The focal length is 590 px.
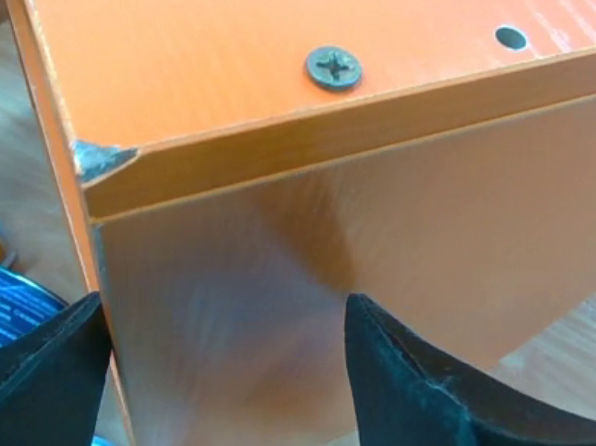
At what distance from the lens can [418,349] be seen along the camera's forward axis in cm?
10.7

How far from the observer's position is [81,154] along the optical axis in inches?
3.01

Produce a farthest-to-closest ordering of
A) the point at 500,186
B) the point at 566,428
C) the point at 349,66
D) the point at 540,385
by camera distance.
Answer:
the point at 540,385, the point at 500,186, the point at 349,66, the point at 566,428

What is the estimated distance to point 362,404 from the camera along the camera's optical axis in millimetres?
130

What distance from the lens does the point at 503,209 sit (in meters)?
0.14

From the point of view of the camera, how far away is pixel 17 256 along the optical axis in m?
0.42

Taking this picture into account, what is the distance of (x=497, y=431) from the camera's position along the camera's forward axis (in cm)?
6.4

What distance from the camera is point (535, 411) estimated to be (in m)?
0.08

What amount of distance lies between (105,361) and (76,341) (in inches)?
0.94

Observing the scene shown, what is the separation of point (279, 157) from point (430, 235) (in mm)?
57

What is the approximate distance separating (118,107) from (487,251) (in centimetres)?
11.3

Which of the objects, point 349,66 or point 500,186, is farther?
point 500,186

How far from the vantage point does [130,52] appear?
88 mm

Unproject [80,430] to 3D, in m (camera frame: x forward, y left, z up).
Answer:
(0.118, 0.045, -0.043)

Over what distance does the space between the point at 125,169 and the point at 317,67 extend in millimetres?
33

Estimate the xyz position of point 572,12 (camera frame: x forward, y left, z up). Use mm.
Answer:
(109, -49, 38)

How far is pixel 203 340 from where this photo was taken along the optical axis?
0.14m

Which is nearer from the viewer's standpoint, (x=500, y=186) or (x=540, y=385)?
(x=500, y=186)

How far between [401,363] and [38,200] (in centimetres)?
42.0

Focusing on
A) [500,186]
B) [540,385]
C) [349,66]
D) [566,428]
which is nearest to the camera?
[566,428]

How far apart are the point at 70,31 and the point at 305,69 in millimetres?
36

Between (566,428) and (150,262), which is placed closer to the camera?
(566,428)

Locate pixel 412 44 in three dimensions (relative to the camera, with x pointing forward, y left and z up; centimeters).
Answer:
(9.8, -1.8, 2.9)
